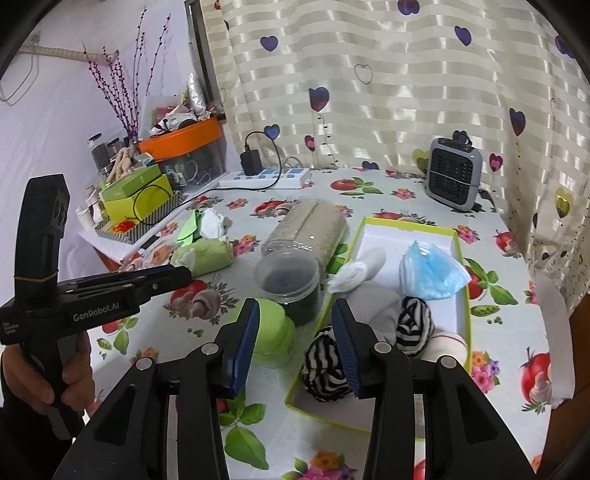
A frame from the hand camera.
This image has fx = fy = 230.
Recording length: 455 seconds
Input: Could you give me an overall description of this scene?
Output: A table with a fruit and flower patterned cover holds a box of rolled socks and other soft items, along with jars, cloths and a small grey device. Behind it hangs a cream curtain decorated with hearts, and more containers are gathered on the left. A person's hand grips a black handle at the left edge, and black gripper jaws reach in from the bottom.
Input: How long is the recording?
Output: The recording is 455 seconds long.
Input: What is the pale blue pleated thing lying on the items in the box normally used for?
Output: It looks like a disposable face mask, which is worn over the nose and mouth to filter the air you breathe.
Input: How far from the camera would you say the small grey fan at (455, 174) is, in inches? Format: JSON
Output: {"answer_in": 13.1}
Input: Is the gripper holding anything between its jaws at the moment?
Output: Nothing, the jaws are empty.
